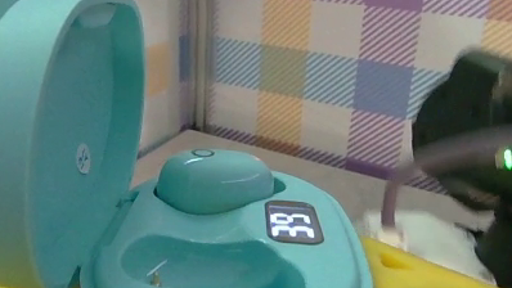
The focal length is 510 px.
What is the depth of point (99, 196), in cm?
8.2
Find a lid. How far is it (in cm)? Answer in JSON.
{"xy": [53, 207], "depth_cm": 6.4}
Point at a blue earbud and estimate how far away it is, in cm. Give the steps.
Location: (203, 181)
Endpoints: (157, 181), (273, 181)
Apparent span = 273 - 157 = 116 px
Actual span: about 2.0 cm
Depth = focal length * actual span / apparent span = 510 * 2.0 / 116 = 8.8 cm
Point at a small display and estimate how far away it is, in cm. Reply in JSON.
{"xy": [292, 223], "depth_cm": 7.9}
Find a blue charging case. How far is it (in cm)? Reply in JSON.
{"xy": [221, 274], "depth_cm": 7.0}
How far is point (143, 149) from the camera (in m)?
0.872
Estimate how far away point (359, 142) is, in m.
0.869
